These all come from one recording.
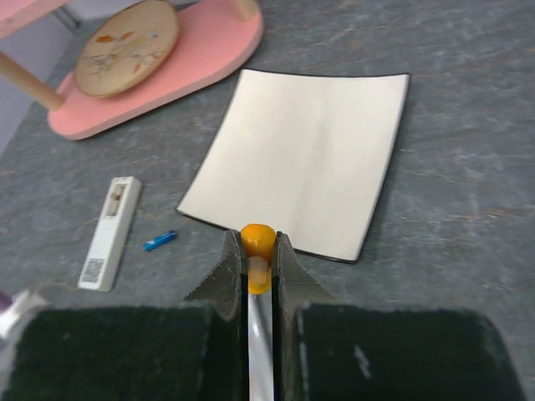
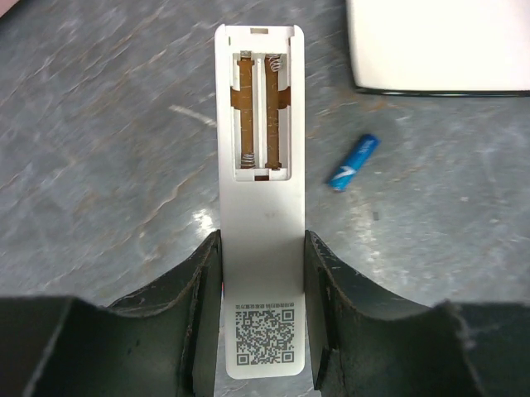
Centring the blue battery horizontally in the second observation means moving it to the left.
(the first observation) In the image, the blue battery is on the left.
